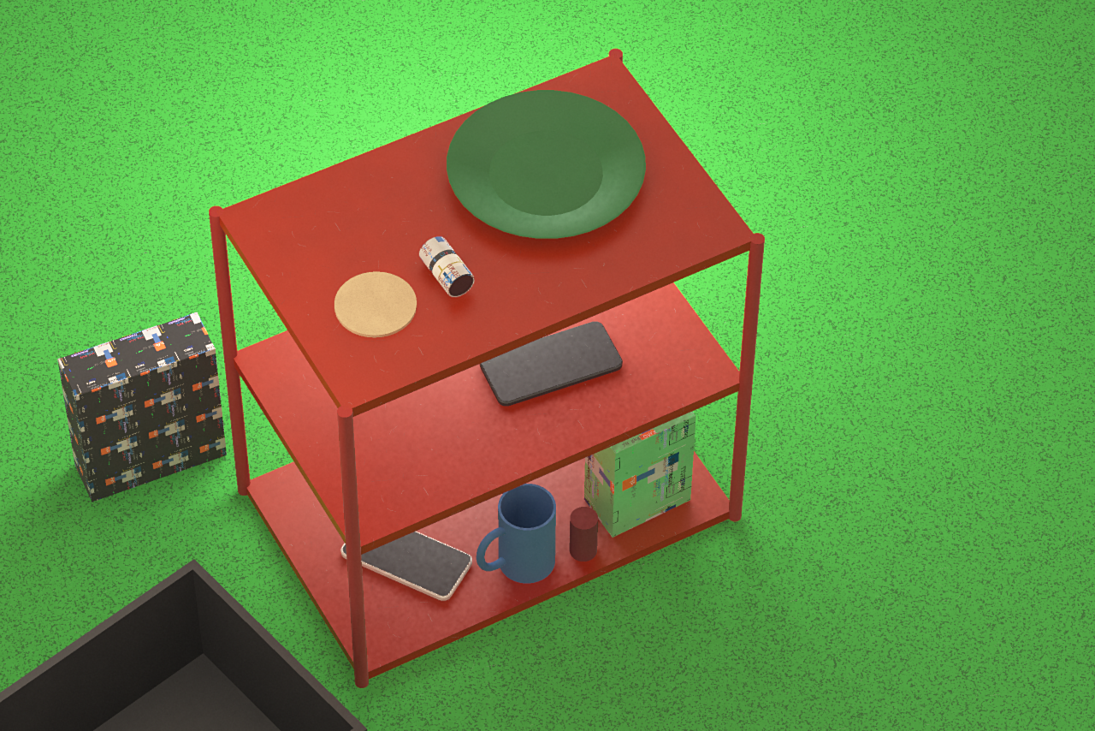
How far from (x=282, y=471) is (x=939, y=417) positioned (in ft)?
2.621

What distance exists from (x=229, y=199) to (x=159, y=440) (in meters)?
0.451

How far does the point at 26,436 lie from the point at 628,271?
888 millimetres

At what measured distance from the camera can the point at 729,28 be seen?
15.309 ft

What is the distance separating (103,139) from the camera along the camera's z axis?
4534mm

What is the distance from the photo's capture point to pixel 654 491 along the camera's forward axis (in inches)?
161.53

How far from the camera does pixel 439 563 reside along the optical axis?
4.091 m

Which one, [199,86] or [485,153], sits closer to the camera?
[485,153]

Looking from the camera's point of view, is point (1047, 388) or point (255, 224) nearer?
point (255, 224)

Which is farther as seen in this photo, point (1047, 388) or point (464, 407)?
point (1047, 388)

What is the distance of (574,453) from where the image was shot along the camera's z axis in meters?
3.895

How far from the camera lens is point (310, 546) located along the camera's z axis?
411.5 cm

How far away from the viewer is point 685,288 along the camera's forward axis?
4.385 m

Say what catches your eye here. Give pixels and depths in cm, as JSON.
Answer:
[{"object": "coaster", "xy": [375, 304], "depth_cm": 370.4}]

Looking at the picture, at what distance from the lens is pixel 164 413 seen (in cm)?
410.5

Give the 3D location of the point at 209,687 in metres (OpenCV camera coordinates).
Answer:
(-0.387, 0.368, 4.005)

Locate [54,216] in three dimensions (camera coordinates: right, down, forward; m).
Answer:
(-0.626, -0.188, 4.451)

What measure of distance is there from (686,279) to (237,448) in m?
0.643
